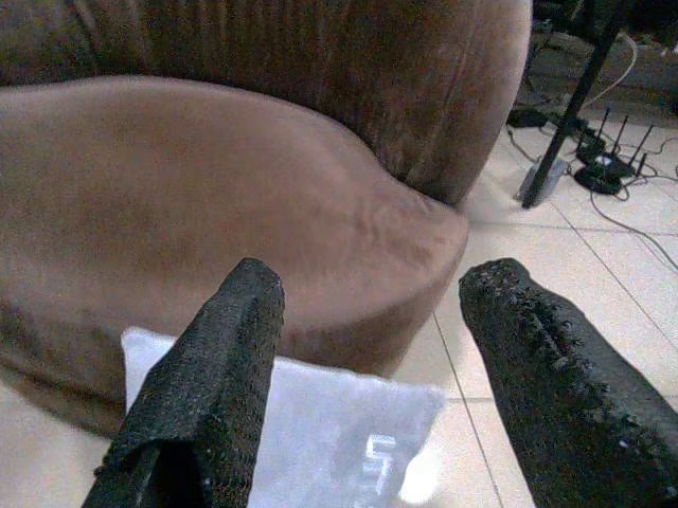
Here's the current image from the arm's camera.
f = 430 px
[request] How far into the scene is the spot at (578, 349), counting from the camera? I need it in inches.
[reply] Around 2.6 in.
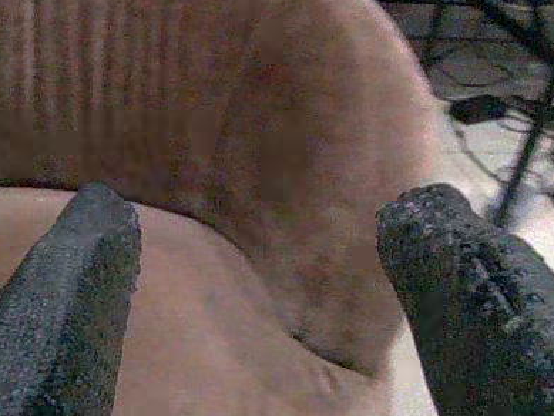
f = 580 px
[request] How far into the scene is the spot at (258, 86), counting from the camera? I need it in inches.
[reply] Around 27.1 in.
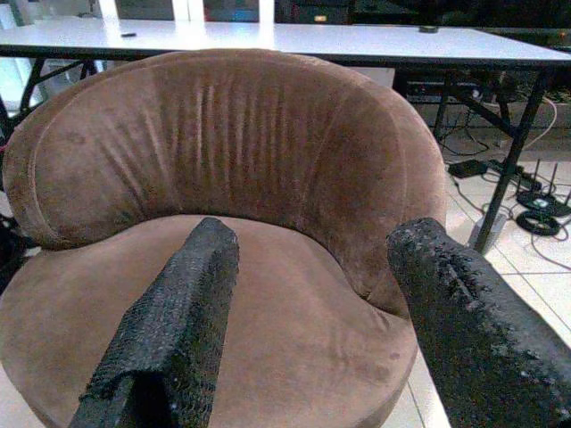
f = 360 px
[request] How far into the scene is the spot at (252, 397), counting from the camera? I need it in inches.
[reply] Around 20.0 in.
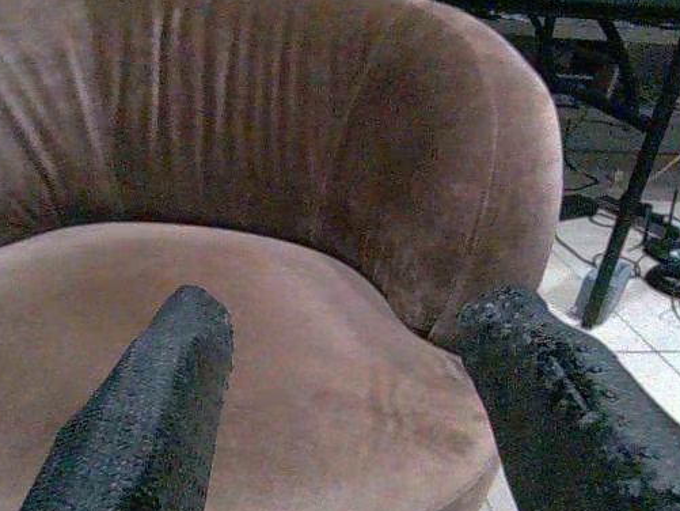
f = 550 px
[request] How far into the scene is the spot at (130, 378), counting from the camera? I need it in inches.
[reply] Around 2.7 in.
